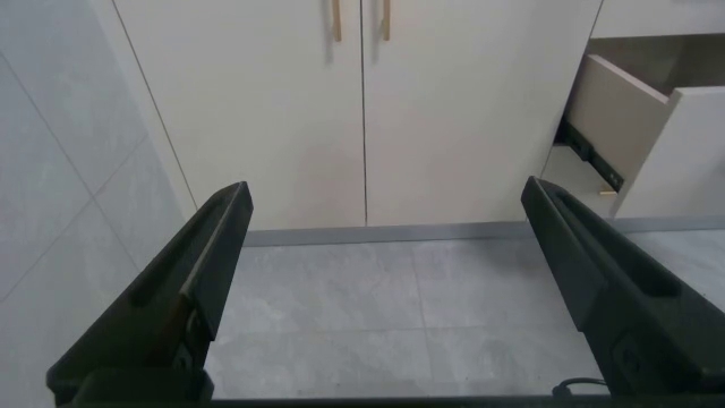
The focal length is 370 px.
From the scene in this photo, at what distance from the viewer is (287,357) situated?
0.76 meters

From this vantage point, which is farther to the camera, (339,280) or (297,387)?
(339,280)

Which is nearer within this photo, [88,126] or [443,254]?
[88,126]

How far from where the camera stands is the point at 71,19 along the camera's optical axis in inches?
20.83

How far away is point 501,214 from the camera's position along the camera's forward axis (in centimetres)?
92.0

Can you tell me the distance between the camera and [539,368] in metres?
0.74

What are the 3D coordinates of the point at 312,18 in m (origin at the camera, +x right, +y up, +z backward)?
(-0.079, 0.315, -0.600)

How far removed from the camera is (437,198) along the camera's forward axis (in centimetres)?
87.5

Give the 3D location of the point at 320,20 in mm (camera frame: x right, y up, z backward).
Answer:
(-67, 313, -604)

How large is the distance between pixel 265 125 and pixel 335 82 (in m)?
0.16

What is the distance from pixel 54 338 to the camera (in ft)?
1.56

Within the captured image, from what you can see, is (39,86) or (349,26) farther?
(349,26)

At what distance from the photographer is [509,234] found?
102.6 centimetres

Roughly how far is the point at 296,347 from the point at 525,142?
2.136 ft

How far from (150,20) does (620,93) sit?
2.533ft

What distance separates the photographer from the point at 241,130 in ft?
2.39

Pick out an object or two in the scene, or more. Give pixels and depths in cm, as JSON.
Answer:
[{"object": "drawer", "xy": [680, 135], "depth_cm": 51.5}]

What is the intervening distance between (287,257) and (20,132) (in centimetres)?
62.5
